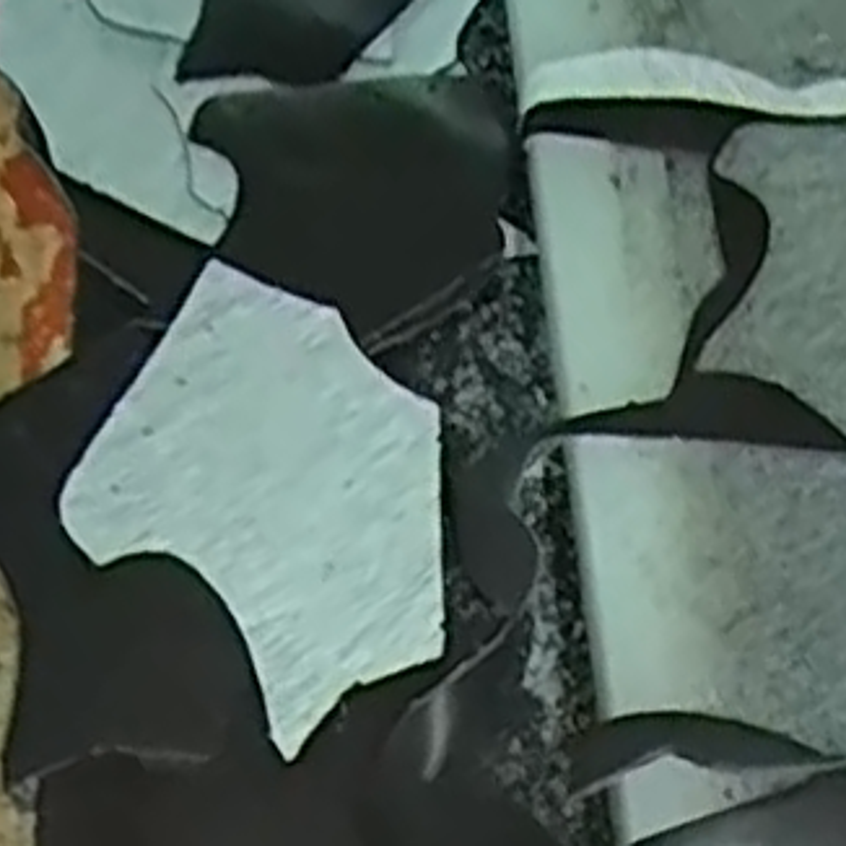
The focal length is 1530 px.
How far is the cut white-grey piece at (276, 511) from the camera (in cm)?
42.6
